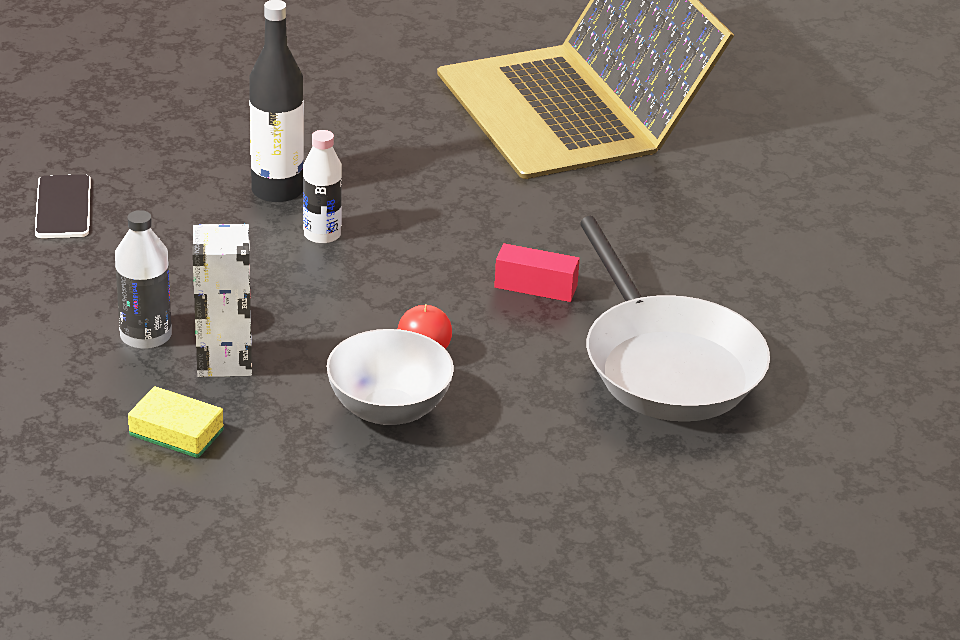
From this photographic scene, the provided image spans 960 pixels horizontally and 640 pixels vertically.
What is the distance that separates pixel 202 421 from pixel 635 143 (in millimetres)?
937

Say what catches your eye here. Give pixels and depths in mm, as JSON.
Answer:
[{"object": "pan", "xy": [672, 349], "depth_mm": 2979}, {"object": "block", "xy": [536, 272], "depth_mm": 3050}]

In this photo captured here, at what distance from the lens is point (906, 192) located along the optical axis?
131.06 inches

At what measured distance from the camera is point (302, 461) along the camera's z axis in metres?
2.764

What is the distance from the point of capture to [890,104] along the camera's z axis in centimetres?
353.8

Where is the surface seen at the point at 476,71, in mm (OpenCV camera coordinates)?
(-6, -395, 3542)

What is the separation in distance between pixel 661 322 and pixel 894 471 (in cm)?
39.4

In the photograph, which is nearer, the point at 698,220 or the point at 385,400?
the point at 385,400

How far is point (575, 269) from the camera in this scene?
3.050m

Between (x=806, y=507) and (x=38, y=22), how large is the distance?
160.4cm

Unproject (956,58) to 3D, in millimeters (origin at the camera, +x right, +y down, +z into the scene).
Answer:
(784, -430, 3669)

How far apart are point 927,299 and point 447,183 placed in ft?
2.358

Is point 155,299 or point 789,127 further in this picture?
point 789,127

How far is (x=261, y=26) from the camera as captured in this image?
3.655 metres

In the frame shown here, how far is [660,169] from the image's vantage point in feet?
10.995

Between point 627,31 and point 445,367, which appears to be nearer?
point 445,367

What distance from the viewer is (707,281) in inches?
122.77

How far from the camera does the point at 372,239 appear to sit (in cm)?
316.7
